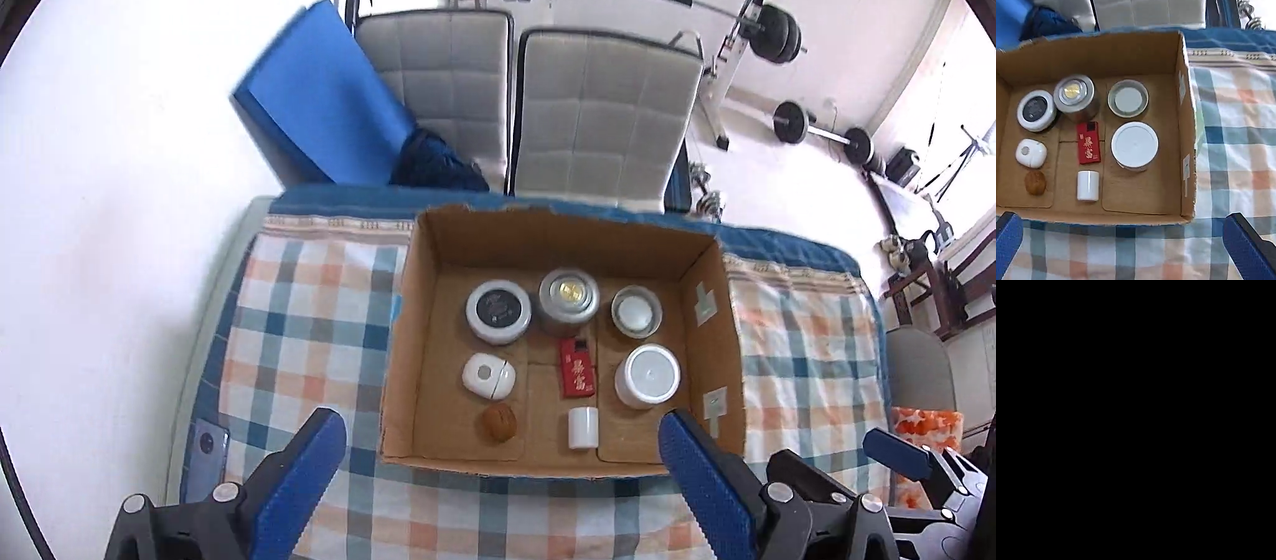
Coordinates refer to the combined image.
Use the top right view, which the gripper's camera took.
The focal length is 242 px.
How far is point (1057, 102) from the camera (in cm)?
35.7
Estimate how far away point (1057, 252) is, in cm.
34.3
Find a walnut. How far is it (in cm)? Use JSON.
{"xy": [1034, 182], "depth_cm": 35.7}
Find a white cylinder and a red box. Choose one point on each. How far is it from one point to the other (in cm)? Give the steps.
White cylinder: pixel (1087, 185), depth ≈ 34.3 cm
Red box: pixel (1089, 143), depth ≈ 37.7 cm
Gap across the image ≈ 6.1 cm
Depth gap = 37.7 − 34.3 = 3.4 cm
Straight-line distance = √(gap across the image² + depth gap²) = √(6.1² + 3.4²) = 7.0 cm
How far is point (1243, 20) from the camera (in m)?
1.159
